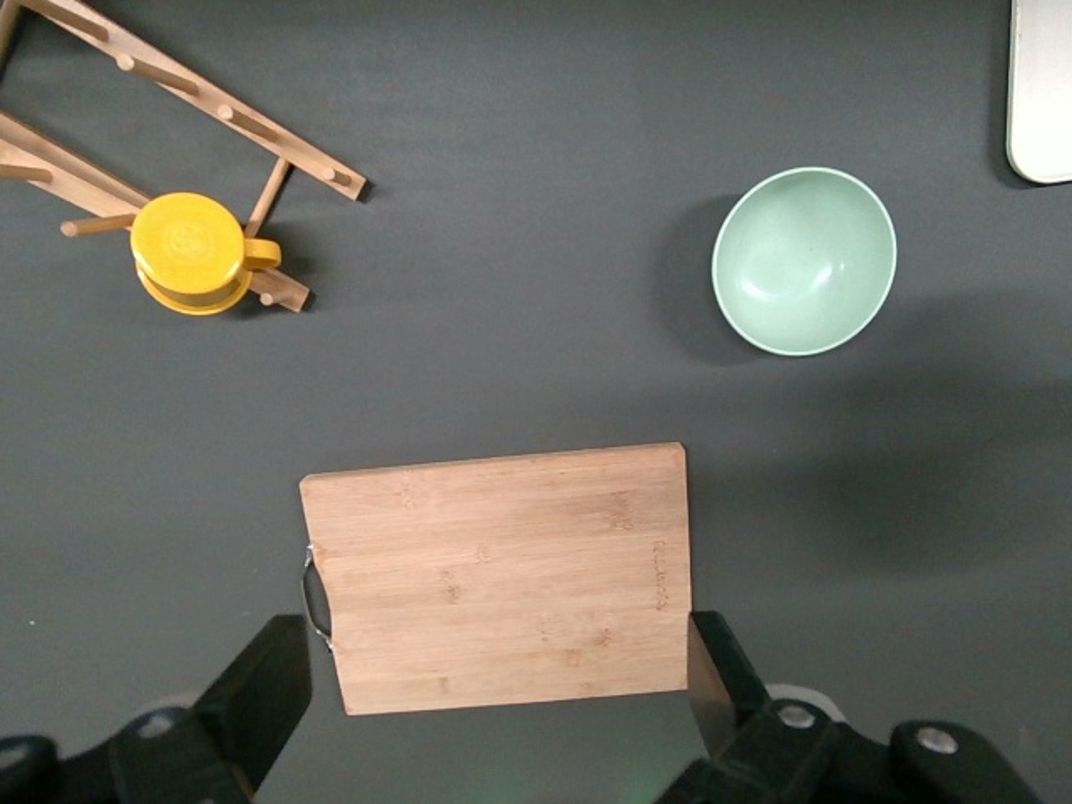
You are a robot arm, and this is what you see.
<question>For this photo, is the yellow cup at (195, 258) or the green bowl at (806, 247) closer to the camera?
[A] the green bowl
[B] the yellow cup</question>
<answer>B</answer>
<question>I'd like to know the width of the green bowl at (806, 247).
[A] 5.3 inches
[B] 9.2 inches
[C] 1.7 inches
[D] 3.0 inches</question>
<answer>A</answer>
